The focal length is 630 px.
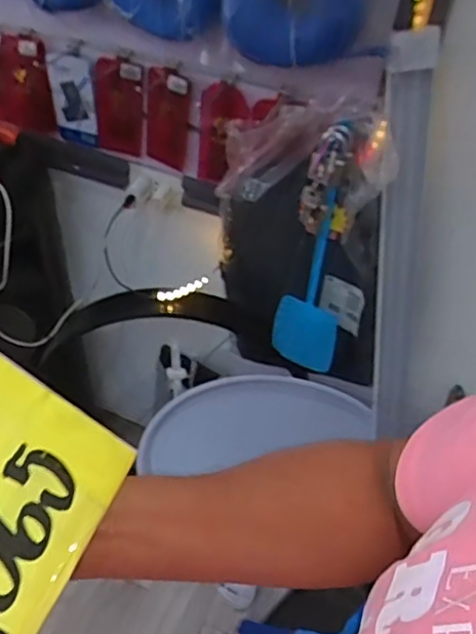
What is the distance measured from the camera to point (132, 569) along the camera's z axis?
36.1 cm

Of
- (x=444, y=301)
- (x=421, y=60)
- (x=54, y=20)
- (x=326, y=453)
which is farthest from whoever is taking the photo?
(x=444, y=301)

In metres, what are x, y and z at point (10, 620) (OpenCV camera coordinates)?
(-0.061, 0.081, 0.157)

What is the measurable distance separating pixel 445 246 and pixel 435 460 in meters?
0.76

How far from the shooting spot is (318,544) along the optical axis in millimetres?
396

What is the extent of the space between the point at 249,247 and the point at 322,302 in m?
0.19

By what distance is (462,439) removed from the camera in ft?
1.15

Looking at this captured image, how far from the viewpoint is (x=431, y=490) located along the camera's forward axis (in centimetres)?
33.9

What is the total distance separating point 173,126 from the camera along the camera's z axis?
1079 millimetres

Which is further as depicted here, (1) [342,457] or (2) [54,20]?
(2) [54,20]

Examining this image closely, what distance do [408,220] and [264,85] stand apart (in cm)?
29.6

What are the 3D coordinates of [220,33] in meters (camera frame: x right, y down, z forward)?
(-0.025, -0.365, 0.853)

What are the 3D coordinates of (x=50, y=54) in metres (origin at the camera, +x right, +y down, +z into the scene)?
(-0.310, -0.428, 1.057)

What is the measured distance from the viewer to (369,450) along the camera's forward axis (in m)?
0.45

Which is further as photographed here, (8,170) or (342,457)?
(8,170)

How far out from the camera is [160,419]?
1.29m

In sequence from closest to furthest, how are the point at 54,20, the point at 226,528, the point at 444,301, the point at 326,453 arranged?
the point at 226,528 < the point at 326,453 < the point at 54,20 < the point at 444,301

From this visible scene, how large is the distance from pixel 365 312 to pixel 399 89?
1.250 feet

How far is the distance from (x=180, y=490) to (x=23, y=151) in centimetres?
93.1

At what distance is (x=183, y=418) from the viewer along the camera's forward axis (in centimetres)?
129.8

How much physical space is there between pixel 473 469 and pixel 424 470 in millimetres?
54

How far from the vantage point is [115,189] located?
1.23 metres

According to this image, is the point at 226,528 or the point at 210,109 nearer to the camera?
the point at 226,528
